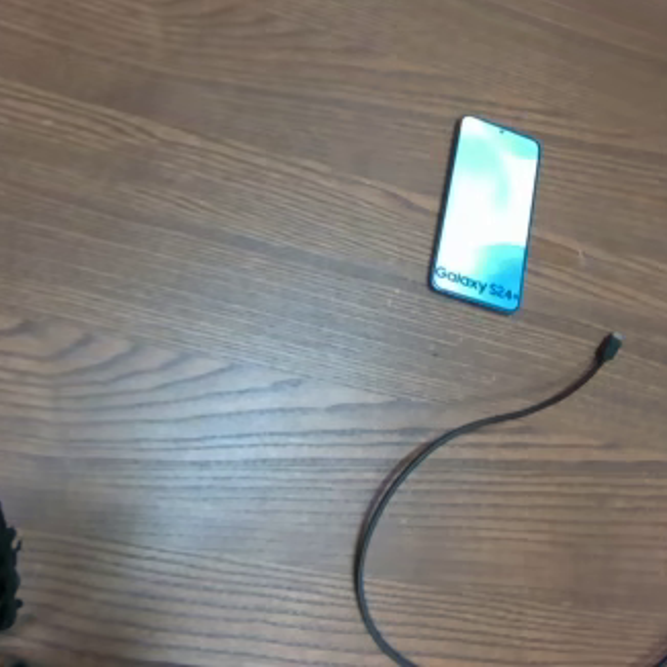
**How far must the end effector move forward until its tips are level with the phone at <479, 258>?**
around 40.6 centimeters

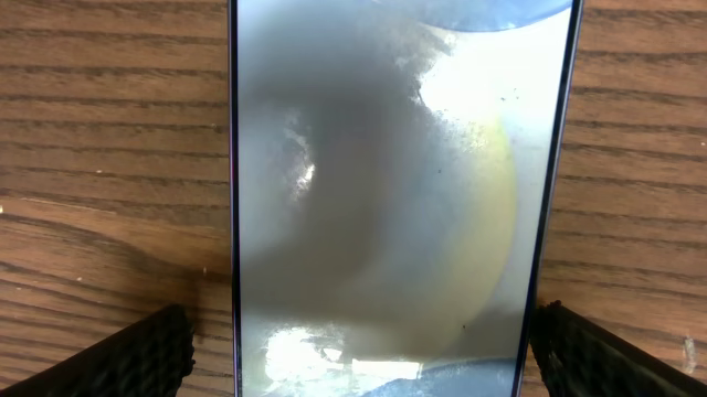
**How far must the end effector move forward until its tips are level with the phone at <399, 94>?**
around 1.7 centimeters

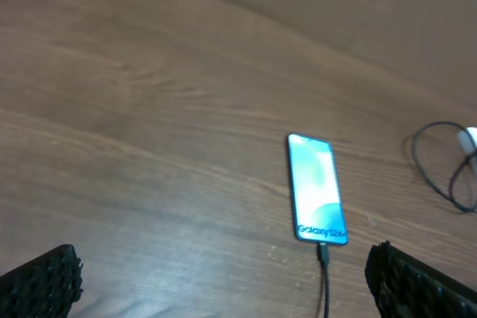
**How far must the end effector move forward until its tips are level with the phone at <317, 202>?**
around 24.7 centimeters

